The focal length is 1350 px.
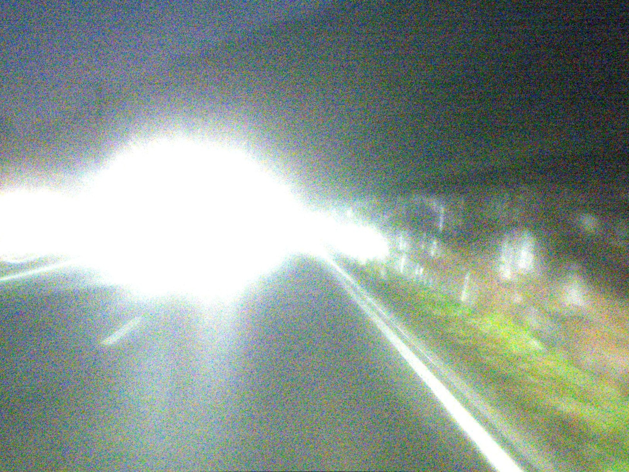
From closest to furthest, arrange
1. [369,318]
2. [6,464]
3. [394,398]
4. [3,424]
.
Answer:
[6,464] < [3,424] < [394,398] < [369,318]

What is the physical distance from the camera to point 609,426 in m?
9.17

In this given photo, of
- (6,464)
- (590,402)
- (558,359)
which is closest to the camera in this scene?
(6,464)

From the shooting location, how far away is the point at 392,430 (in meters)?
9.64

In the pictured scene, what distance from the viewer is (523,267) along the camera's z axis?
50.6ft

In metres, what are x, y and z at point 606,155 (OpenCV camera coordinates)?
(5.21, -1.43, 24.11)

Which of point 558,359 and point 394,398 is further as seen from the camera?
point 558,359

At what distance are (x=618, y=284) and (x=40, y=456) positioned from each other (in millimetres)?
4769

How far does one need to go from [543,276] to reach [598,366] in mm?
2932

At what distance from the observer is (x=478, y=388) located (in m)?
11.5

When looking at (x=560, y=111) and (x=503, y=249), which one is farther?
(x=560, y=111)

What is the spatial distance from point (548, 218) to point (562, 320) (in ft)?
5.30

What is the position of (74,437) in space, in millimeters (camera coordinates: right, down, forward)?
(-1623, 1350, 9086)

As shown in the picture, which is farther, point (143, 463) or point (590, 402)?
point (590, 402)

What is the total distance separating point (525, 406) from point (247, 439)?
2.27m

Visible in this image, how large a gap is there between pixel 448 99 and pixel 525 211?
45.8 metres

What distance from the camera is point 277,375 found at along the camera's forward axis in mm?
12611

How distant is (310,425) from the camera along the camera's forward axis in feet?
32.9

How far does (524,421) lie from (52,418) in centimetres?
353

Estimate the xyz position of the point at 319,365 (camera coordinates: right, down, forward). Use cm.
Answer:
(5, 133, 1394)

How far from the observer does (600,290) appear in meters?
11.1

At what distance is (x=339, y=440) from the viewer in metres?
9.26

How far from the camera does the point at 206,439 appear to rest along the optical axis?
9.23 m
